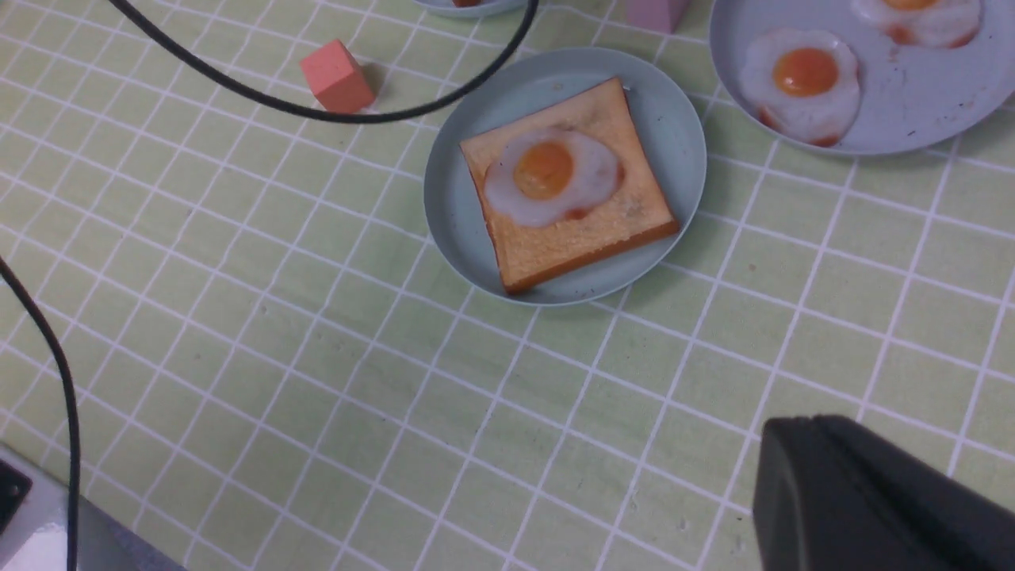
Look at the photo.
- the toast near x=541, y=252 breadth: 10.9 centimeters
